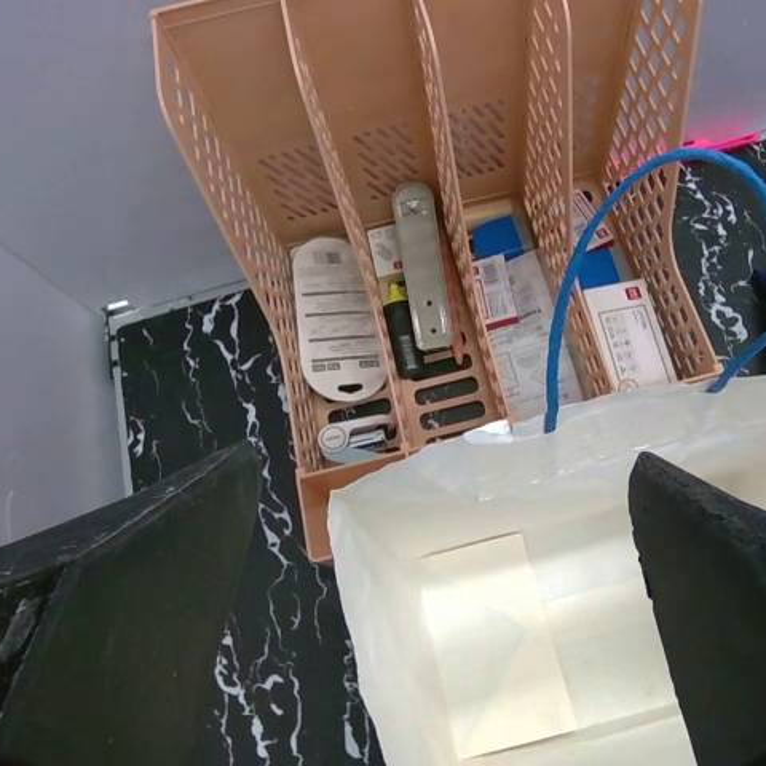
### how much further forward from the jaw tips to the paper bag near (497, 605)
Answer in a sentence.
The approach-axis offset between the TCP and the paper bag near (497, 605) is 10.5 centimetres.

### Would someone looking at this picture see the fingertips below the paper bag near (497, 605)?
No.

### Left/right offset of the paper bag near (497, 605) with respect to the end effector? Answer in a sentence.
In the left-right direction, the paper bag near (497, 605) is displaced from the claw by 4.0 centimetres right.

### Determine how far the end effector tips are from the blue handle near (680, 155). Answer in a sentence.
From the end effector fingertips to the blue handle near (680, 155) it is 13.6 centimetres.

